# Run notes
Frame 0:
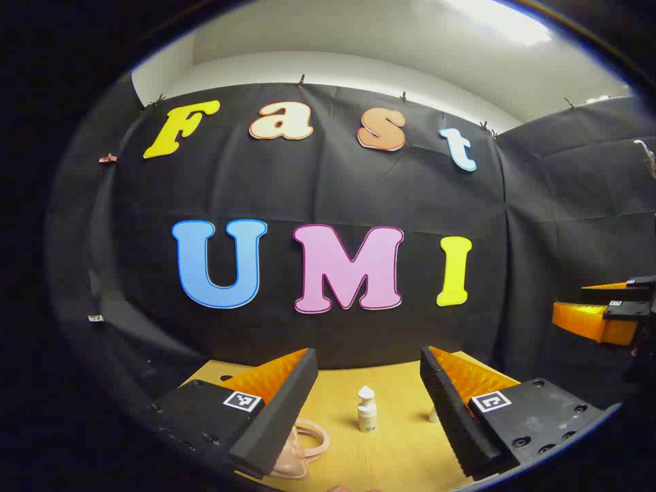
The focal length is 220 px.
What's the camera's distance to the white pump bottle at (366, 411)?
0.350 metres
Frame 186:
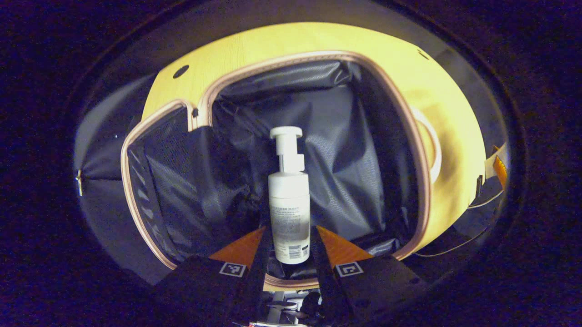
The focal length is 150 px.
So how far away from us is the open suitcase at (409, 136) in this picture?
0.128 metres
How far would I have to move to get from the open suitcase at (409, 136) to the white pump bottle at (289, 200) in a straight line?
0.155 metres
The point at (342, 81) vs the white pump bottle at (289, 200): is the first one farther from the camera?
yes
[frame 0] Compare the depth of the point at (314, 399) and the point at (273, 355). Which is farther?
the point at (273, 355)
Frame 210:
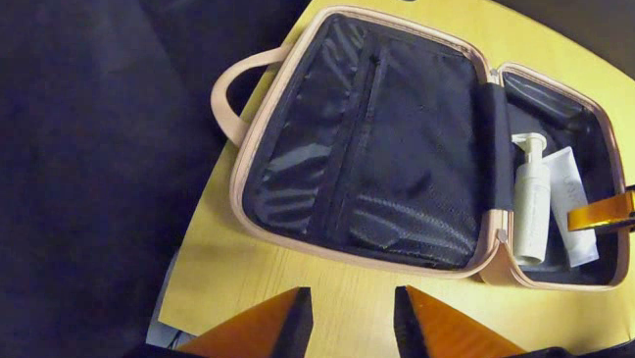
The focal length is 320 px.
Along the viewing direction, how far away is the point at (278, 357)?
0.088 metres
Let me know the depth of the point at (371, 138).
0.312 metres
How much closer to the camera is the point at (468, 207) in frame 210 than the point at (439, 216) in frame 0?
0.478 metres
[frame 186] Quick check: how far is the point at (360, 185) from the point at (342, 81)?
0.169 metres
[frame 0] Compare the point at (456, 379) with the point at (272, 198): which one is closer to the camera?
the point at (456, 379)
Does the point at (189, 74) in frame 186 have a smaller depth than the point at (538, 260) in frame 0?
yes
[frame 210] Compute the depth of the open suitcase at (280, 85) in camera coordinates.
0.306 metres
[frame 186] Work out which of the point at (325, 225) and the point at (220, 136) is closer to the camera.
the point at (220, 136)
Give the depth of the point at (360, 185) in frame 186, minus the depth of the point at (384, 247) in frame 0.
-0.537 metres
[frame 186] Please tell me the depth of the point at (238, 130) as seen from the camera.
0.177 metres
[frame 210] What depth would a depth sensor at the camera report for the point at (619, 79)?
0.497 metres
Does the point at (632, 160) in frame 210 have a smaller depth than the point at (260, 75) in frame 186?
no
